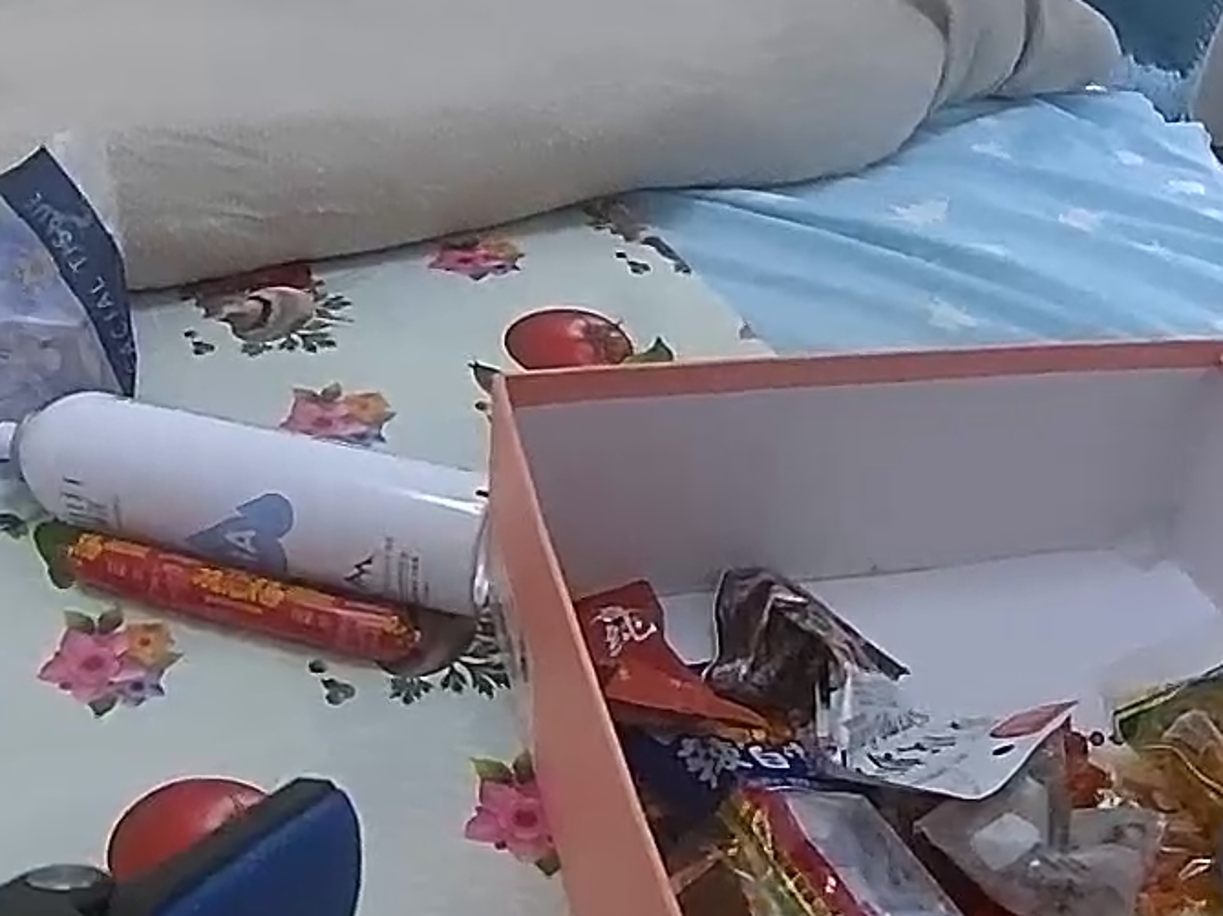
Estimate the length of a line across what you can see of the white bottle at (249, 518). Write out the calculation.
True size: about 5.9 cm
Edges: (238, 570), (269, 428)
Apparent size = sqrt((269 - 238)^2 + (570 - 428)^2) = 145 px
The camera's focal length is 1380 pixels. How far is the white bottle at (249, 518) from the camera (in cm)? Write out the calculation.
Distance = focal length * true size / apparent size = 1380 * 5.9 / 145 = 56.2 cm
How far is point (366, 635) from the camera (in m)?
0.52
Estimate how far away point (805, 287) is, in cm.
80.4
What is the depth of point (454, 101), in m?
0.77
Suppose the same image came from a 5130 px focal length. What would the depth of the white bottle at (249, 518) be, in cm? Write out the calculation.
Distance = focal length * true size / apparent size = 5130 * 5.9 / 145 = 208.7 cm
